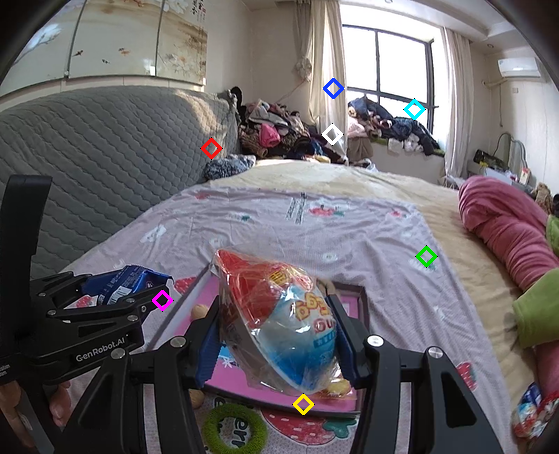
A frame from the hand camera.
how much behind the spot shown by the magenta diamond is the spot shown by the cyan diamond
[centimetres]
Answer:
210.8
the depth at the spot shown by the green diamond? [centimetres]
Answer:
45.6
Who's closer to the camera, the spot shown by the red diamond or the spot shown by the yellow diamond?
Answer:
spot shown by the yellow diamond
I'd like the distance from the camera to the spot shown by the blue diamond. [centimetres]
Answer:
185.6
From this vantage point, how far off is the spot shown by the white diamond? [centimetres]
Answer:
204.6
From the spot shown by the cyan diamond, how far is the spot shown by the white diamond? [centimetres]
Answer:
172.1
